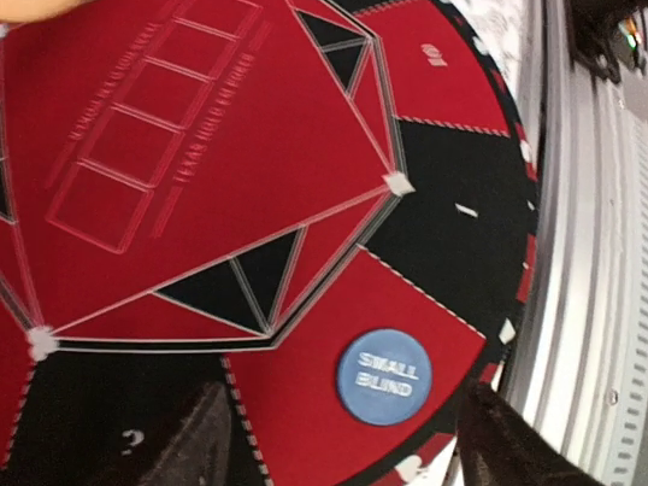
**If the jaws kept going straight ahead, would they pass within 4 cm of the blue disc? Return a boolean.**
False

**Determine if the end effector, advanced 20 cm along its pointing direction, would still be short of the blue disc. Return a boolean.**
False

